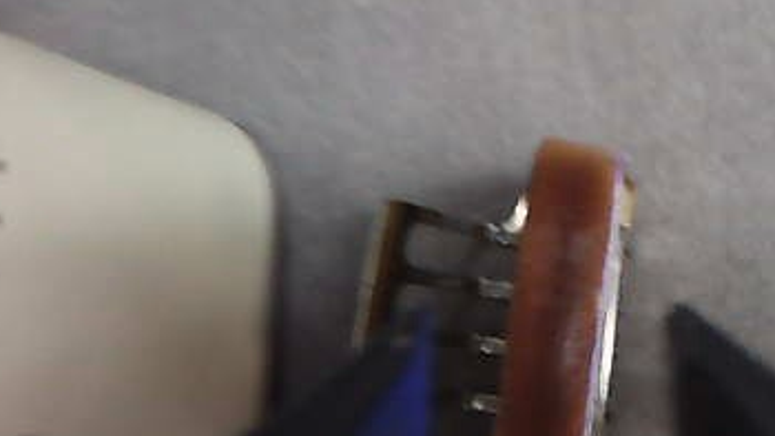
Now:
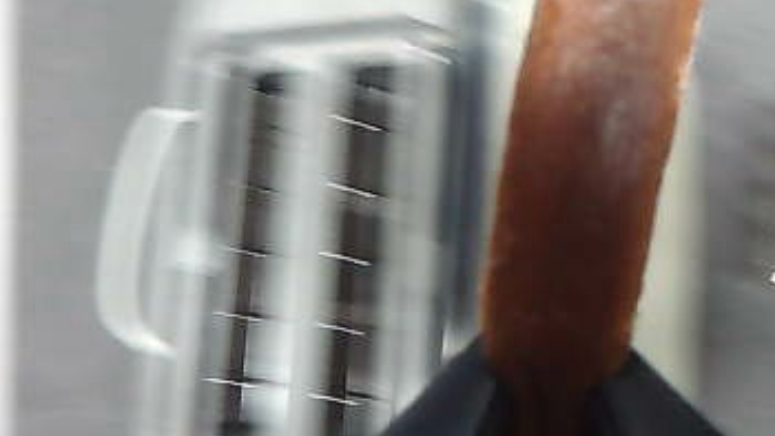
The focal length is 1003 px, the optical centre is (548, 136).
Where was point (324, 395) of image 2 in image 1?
out of view
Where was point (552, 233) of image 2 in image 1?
moved
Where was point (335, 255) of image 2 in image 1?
out of view
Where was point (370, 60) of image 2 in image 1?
out of view
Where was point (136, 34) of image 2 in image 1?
out of view
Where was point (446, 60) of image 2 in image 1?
out of view
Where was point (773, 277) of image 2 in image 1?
out of view
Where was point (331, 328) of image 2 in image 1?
out of view
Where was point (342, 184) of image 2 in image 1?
out of view
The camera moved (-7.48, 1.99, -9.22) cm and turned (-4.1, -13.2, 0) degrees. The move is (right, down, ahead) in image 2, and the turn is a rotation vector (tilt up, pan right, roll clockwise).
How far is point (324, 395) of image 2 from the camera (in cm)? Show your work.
Same point in image 1: out of view, so can't triangulate
Estimated depth ≈ 35.2 cm
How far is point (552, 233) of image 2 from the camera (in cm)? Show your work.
Same point in image 1: it moved, so can't triangulate
Estimated depth ≈ 10.1 cm
